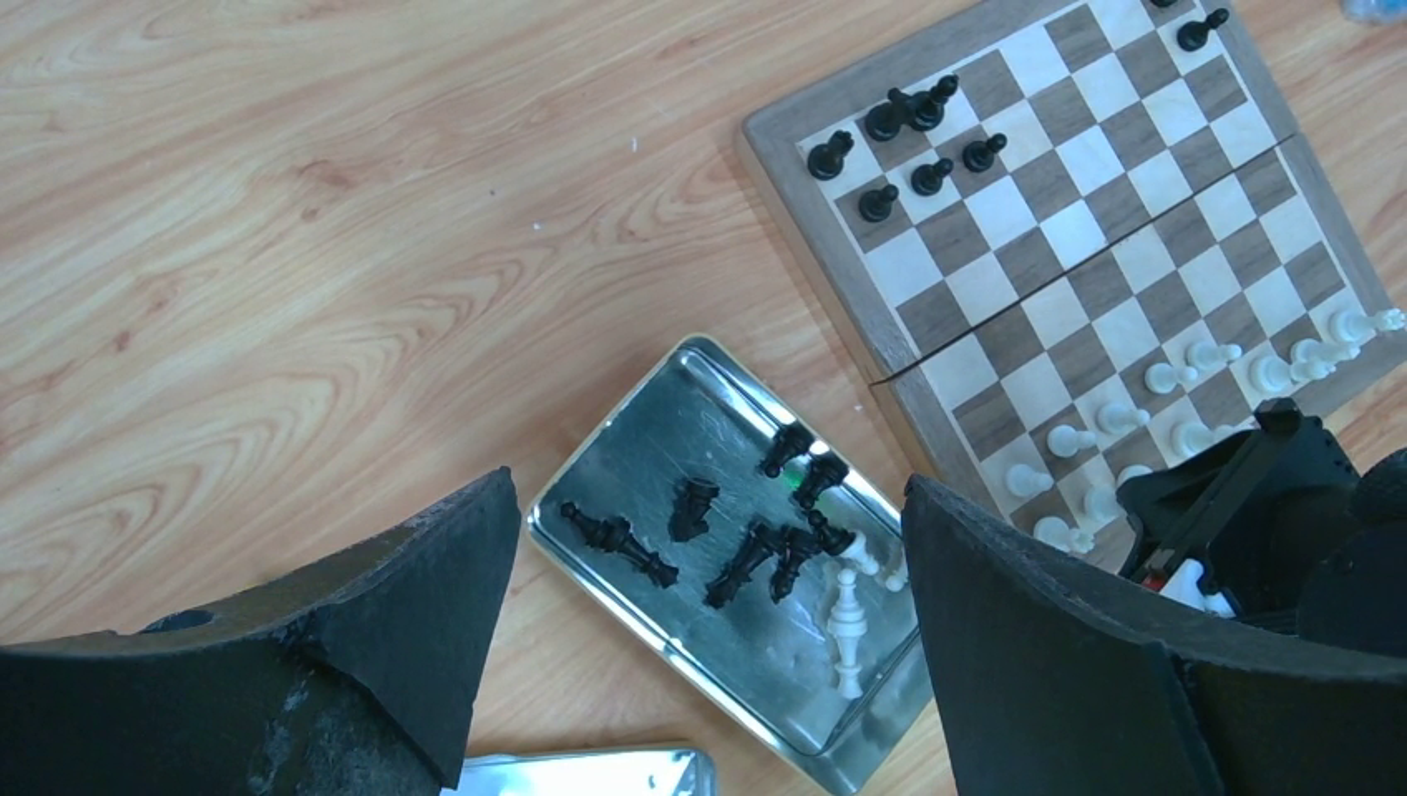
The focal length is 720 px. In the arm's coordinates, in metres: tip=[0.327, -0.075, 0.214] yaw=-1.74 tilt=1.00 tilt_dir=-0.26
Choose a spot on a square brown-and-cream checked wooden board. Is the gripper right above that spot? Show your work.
Square brown-and-cream checked wooden board: at (1155, 173)
Going straight down, the gripper lands at: (652, 483)
Offset right in the picture ≈ 0.263 m
Offset up in the picture ≈ 0.168 m
Picture right, in the arm's axes = (cos(yaw), sin(yaw)) = (cos(-1.74), sin(-1.74)) = (-0.168, -0.986)
Picture up, in the arm's axes = (-sin(yaw), cos(yaw)) = (0.986, -0.168)
Move = offset right × picture right + offset up × picture up = 0.263 × (-0.168, -0.986) + 0.168 × (0.986, -0.168) = (0.121, -0.288) m
Goal = tip + move = (0.327, -0.075) + (0.121, -0.288) = (0.448, -0.363) m
Distance to move = √(0.121² + (-0.288)²) = 0.312 m
Lined up (within 0.02 m)? 0.312 ≥ 0.02, so no
